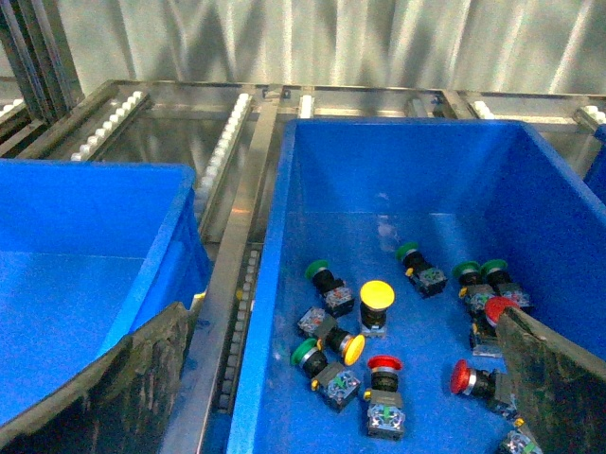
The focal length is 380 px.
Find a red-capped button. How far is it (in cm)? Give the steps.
Location: (382, 359)
Edge pixels: (368, 361), (401, 363)
Size in the image = √((401 - 368)² + (363 - 361)²) = 33 px
True size ≈ 3.7 cm
Depth = focal length · true size / size in the image = 380 · 3.7 / 33 = 42.6 cm
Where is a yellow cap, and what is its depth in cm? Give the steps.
Location: (377, 295)
Edge pixels: (365, 283), (389, 306)
Size in the image = √((389 - 365)² + (306 - 283)²) = 33 px
True size ≈ 4.3 cm
Depth = focal length · true size / size in the image = 380 · 4.3 / 33 = 49.5 cm
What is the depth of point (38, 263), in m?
0.559
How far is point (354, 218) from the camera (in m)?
0.671
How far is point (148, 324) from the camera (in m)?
0.089
